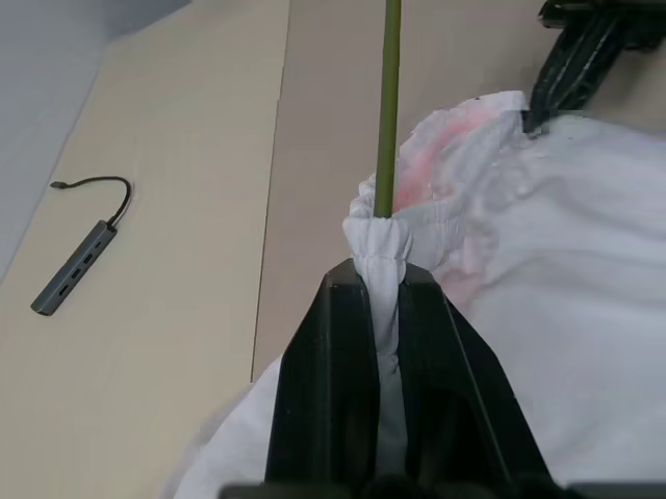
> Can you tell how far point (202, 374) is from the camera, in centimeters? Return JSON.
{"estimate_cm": 30.5}
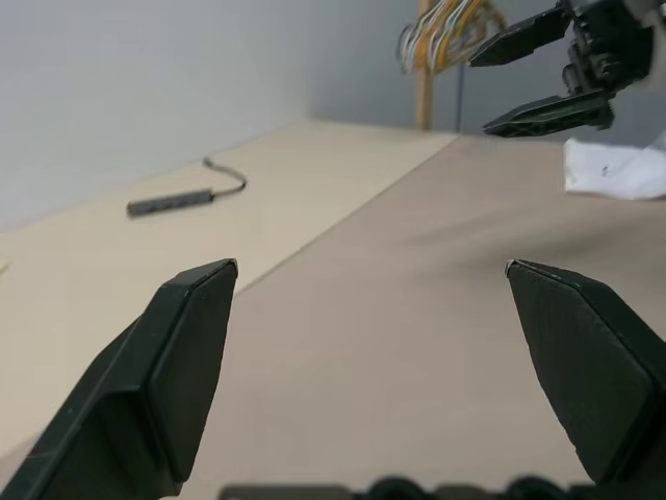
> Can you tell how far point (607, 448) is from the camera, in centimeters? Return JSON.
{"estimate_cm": 6.9}
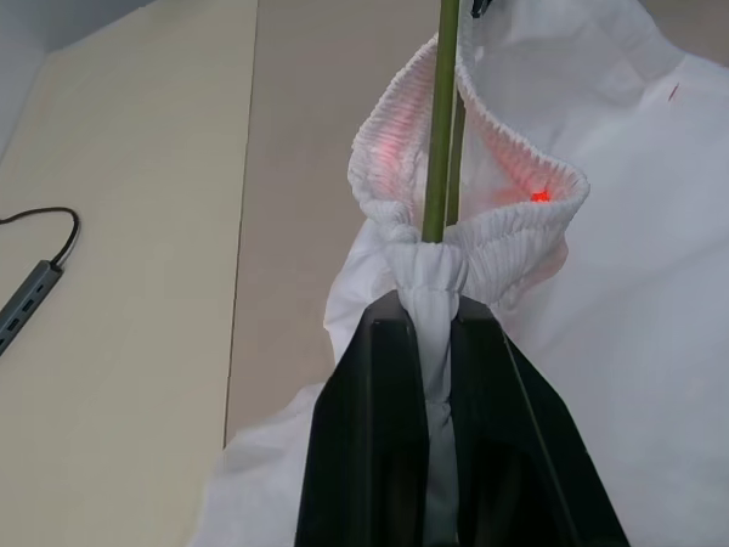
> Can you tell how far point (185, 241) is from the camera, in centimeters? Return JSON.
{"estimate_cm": 39.4}
